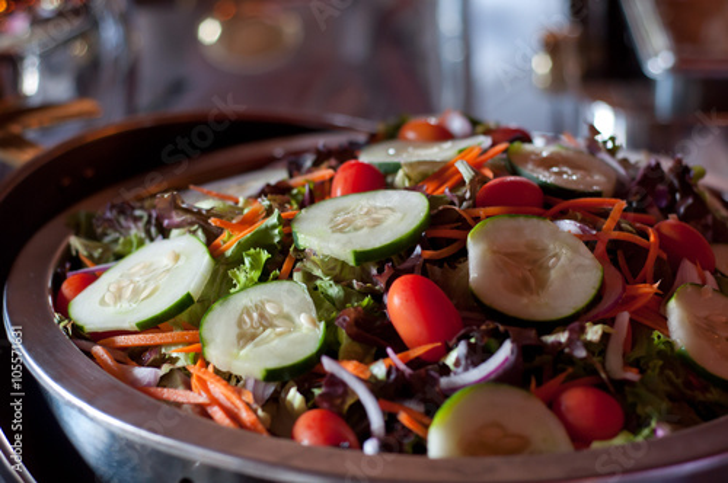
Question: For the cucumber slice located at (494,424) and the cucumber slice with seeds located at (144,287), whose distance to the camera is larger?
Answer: Depth comparison of the cucumber slice located at (494,424) and the cucumber slice with seeds located at (144,287): the farther is the cucumber slice with seeds.

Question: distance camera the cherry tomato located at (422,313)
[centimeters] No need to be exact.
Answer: The cherry tomato located at (422,313) is at a depth of 35 cm.

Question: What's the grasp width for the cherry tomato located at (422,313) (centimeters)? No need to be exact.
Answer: The cherry tomato located at (422,313) is roughly 2 cm across.

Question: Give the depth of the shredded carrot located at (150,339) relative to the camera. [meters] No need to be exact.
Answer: The shredded carrot located at (150,339) sits 0.38 m from the camera.

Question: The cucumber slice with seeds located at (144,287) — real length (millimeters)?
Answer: The maximum extent of the cucumber slice with seeds located at (144,287) is roughly 53 mm.

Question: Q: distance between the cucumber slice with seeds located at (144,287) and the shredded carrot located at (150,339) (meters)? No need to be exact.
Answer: A straight line from the cucumber slice with seeds located at (144,287) to the shredded carrot located at (150,339) would be 0.03 m long.

